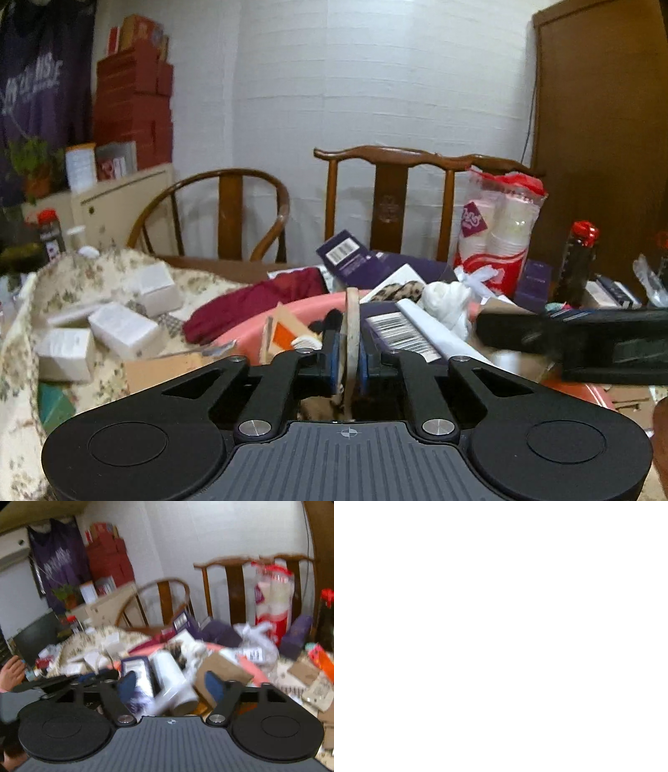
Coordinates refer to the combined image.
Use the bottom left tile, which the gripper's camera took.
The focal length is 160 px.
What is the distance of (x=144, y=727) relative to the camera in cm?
5.0

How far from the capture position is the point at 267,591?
14.18 inches

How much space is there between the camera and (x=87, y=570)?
1.368m

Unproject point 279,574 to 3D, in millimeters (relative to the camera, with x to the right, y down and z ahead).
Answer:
(265, -154, 298)

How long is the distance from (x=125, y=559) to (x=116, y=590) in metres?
0.396

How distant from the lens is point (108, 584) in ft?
4.066

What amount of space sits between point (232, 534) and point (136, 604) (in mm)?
1075

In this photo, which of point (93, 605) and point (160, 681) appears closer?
point (160, 681)

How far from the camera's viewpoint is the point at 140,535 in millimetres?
1286

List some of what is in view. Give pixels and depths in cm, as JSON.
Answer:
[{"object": "white cylinder", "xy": [173, 678], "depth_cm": 20.2}]

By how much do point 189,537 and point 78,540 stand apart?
1.312 m

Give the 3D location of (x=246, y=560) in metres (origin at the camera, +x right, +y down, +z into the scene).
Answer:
(0.418, -0.427, 0.732)

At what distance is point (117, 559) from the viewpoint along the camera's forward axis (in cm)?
131.8

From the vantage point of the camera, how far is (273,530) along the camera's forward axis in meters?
0.801

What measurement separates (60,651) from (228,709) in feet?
2.067

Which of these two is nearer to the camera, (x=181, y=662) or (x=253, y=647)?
(x=181, y=662)

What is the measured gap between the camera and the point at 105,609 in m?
1.202

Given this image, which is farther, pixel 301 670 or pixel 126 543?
pixel 126 543
